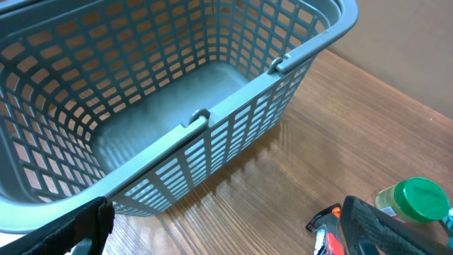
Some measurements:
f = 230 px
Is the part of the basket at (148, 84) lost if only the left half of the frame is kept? No.
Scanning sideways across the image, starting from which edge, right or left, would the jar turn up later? Left.
